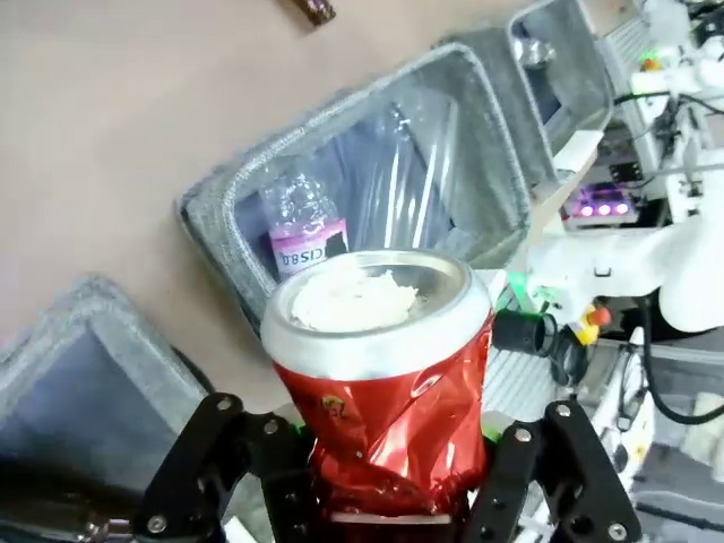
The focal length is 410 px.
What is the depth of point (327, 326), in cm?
8.4
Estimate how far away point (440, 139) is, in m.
0.42
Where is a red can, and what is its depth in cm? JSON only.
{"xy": [388, 396], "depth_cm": 7.7}
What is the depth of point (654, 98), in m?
1.14
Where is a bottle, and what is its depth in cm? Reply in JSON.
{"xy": [308, 229], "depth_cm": 31.1}
